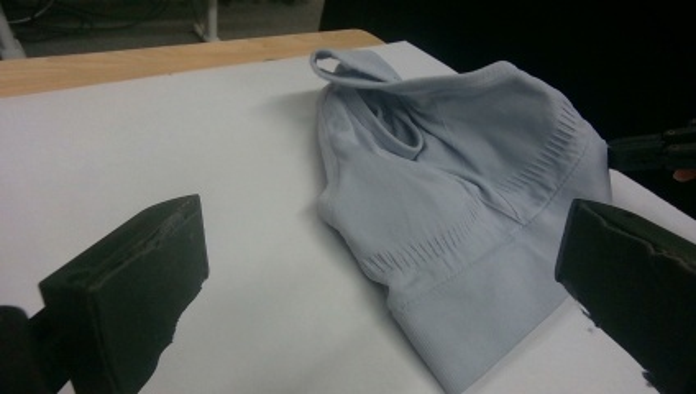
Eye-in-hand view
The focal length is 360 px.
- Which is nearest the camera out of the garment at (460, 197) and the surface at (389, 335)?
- The surface at (389, 335).
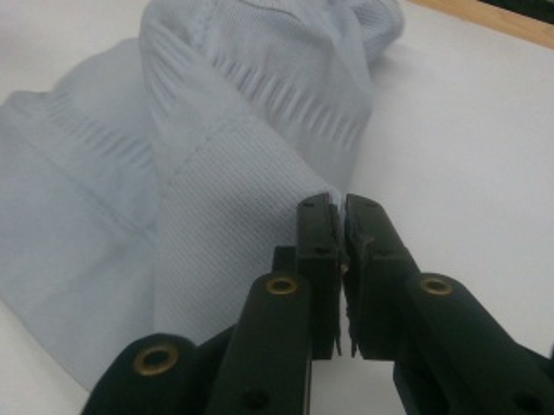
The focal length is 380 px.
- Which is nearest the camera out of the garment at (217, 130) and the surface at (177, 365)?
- The surface at (177, 365).
